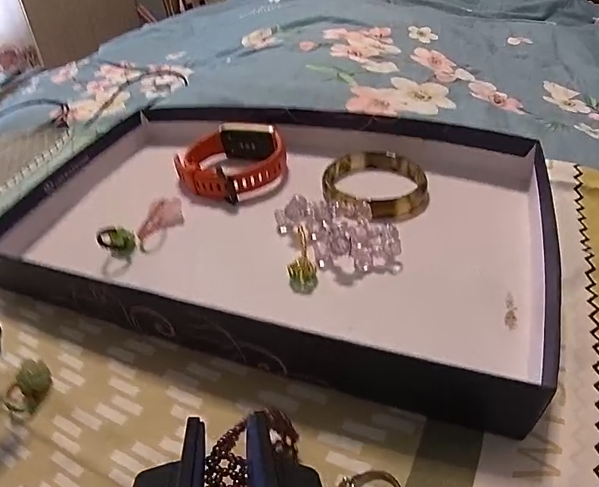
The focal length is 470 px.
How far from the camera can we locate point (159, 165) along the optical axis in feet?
1.08

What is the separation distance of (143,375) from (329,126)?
203 mm

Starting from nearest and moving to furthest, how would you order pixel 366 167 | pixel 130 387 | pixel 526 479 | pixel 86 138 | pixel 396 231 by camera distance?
pixel 526 479, pixel 130 387, pixel 396 231, pixel 366 167, pixel 86 138

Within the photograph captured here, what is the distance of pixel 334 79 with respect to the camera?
22.43 inches

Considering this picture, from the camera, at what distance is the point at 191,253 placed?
0.24 meters

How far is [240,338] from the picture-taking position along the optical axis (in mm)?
168

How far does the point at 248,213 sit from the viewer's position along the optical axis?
0.869 feet

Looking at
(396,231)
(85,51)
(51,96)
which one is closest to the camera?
(396,231)

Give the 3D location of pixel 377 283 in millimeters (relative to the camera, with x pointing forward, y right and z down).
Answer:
(211, 36, 17)

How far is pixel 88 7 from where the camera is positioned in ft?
7.48

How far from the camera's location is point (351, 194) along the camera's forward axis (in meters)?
0.27

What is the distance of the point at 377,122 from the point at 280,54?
431 millimetres

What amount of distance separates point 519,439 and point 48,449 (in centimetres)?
18.1

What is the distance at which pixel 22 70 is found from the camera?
2.10m

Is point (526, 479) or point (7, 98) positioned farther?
point (7, 98)

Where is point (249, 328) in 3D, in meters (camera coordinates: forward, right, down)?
(0.162, -0.017, 0.030)

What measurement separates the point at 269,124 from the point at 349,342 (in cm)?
21.3

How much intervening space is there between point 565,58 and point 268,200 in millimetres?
925

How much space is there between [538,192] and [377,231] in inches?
3.85

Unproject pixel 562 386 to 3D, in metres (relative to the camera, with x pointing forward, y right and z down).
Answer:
(0.160, 0.108, 0.051)

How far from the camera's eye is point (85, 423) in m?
0.16

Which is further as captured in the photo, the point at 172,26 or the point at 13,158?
the point at 172,26

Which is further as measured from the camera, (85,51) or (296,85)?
(85,51)
